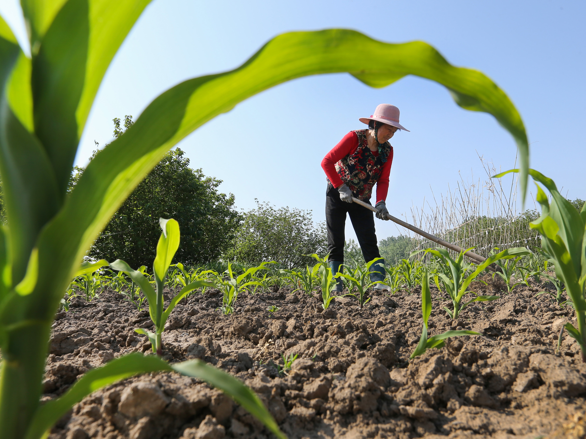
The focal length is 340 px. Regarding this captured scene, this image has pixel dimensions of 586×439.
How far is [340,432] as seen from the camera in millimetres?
922

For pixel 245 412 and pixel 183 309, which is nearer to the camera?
pixel 245 412

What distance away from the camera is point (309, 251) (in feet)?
60.9

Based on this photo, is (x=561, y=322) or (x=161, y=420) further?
(x=561, y=322)

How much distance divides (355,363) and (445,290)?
6.37 ft

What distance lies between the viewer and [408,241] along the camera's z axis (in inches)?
384

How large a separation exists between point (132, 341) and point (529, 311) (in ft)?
7.13

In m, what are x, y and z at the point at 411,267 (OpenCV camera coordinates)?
(1.10, 0.45, 3.15)

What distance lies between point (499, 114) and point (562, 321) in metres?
1.52

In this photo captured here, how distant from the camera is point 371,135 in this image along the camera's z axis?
3537mm

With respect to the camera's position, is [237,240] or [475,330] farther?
[237,240]

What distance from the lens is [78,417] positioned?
2.87 ft

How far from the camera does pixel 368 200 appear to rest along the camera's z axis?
3.90m

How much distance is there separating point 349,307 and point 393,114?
2191mm

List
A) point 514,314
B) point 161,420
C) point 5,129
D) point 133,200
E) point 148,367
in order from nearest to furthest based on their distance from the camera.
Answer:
point 5,129
point 148,367
point 161,420
point 514,314
point 133,200

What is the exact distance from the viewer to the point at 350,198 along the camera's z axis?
136 inches

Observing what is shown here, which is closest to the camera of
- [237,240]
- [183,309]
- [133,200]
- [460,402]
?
[460,402]

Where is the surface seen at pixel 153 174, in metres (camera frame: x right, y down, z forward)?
(-5.21, -1.70, 12.69)

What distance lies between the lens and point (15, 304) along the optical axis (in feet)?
1.65

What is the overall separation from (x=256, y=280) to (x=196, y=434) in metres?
2.31

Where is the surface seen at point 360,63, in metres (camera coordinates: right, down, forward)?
(0.11, -0.25, 0.54)

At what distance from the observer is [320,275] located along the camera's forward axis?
2.88m

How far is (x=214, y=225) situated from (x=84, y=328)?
12.7m
